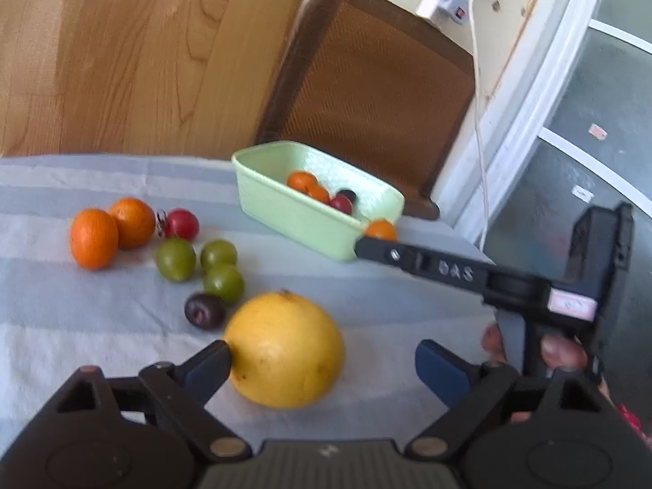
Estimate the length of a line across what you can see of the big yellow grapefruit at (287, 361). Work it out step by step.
True span ≈ 5.2 cm
Endpoints: (277, 292), (294, 408)
Span in pixels = √((294 − 277)² + (408 − 292)²) = 117 px
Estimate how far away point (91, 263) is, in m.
0.181
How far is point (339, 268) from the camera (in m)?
0.316
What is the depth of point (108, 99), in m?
0.315
